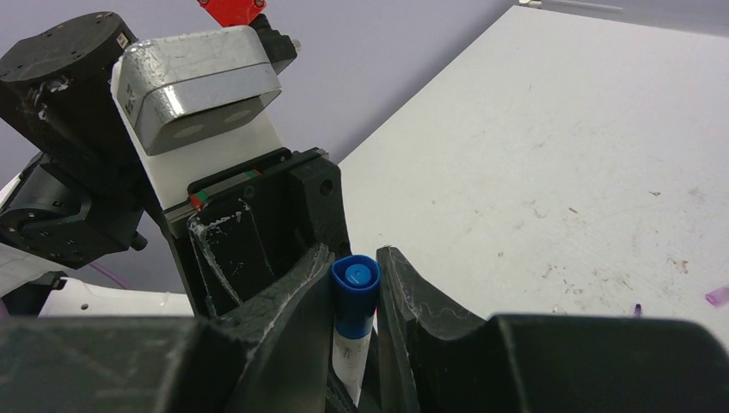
**How far left/right must the TCP travel to sit in line with the blue pen cap in mm?**
right 1

